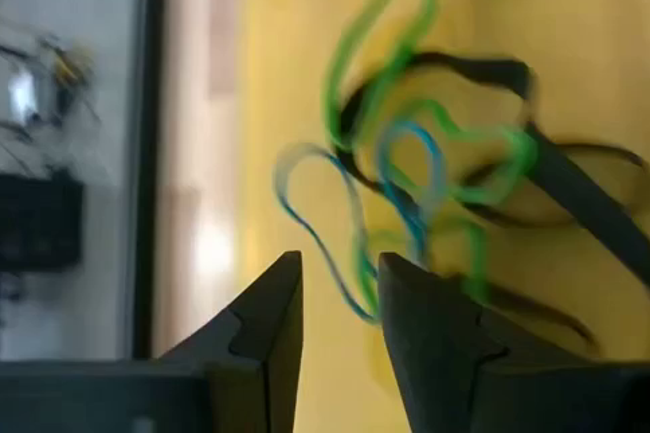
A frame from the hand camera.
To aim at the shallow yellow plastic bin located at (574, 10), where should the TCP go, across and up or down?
Right 0.083 metres / up 0.065 metres
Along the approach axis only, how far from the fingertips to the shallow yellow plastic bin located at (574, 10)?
~0.065 metres
